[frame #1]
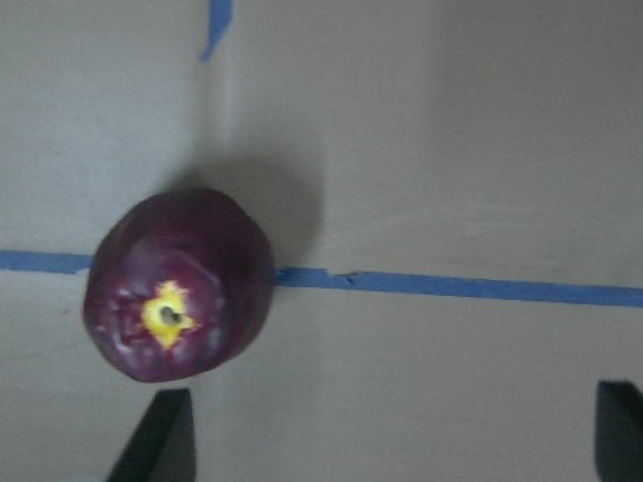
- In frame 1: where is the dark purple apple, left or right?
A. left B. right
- A.
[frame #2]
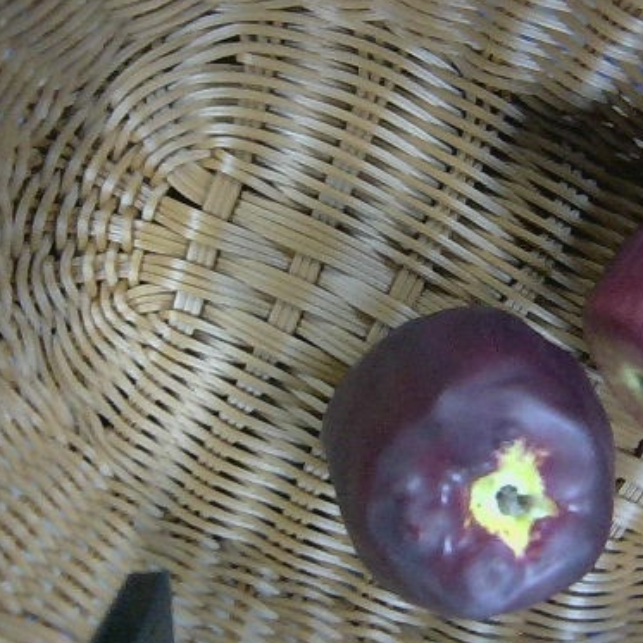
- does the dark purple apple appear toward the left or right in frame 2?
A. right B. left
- A.
